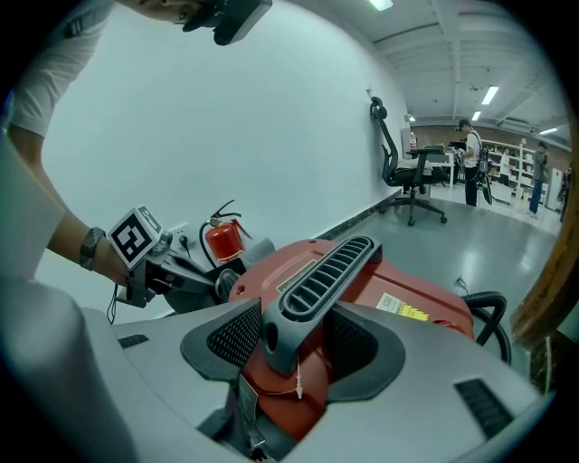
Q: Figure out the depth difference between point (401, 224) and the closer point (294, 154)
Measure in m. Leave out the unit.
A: 0.34
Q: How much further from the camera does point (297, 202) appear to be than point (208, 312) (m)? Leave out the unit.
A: 0.70
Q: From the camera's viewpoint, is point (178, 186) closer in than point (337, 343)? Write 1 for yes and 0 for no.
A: 0
